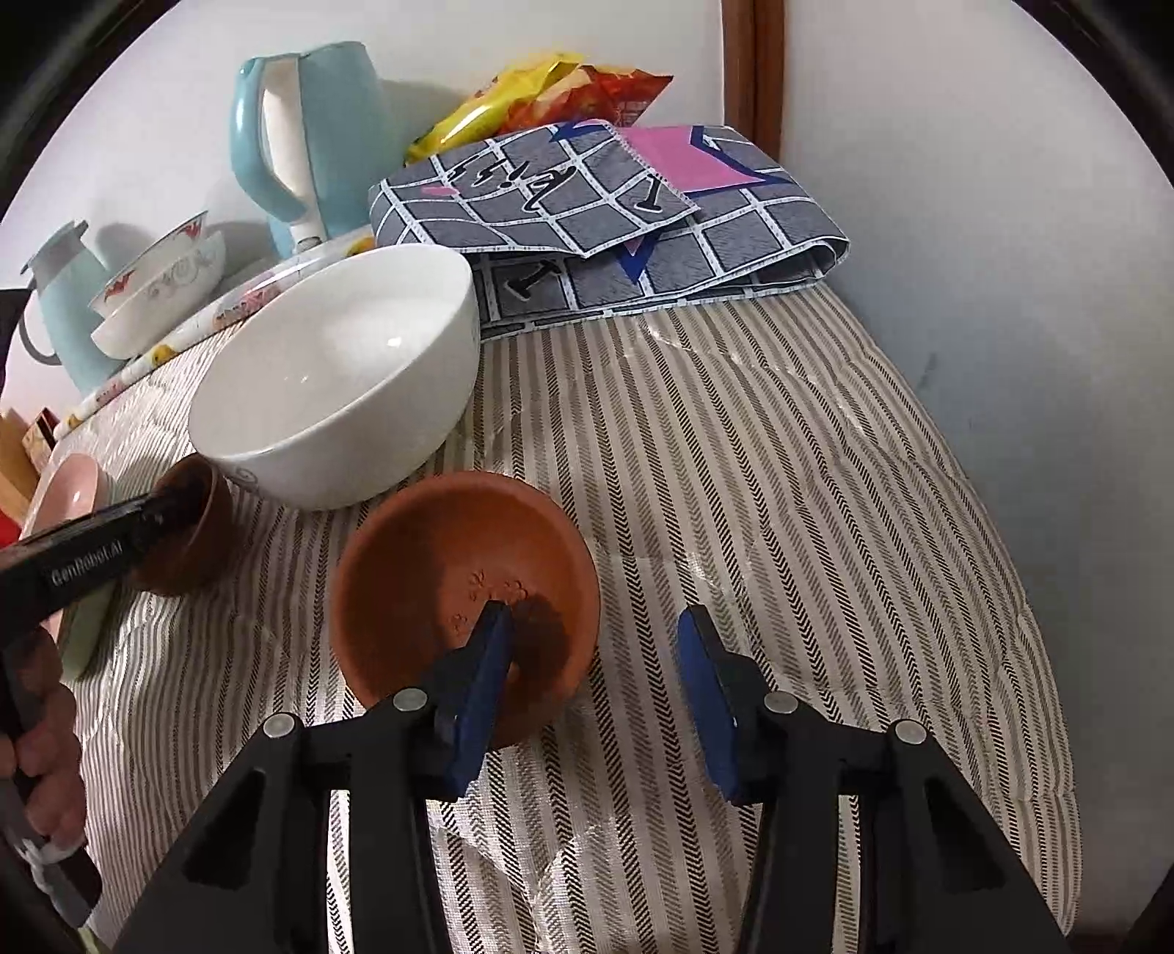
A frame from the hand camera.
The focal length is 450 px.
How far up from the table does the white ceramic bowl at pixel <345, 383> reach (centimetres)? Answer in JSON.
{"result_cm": 6.1}
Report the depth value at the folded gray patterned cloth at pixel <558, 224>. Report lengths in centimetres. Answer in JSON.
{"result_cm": 21.9}
